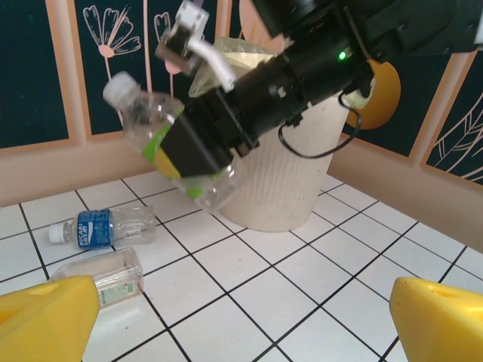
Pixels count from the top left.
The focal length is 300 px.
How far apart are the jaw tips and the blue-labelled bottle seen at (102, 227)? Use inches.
17.0
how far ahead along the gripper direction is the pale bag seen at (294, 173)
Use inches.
15.0
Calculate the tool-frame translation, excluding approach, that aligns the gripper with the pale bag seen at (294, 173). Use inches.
3.4 right and 5.3 down
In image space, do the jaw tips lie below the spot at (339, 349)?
no
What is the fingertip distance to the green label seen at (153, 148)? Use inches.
8.7
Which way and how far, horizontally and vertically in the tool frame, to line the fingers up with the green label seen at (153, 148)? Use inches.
3.4 left and 1.0 down
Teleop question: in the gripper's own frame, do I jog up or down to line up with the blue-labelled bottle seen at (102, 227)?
down
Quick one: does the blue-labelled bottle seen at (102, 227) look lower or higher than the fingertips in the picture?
higher
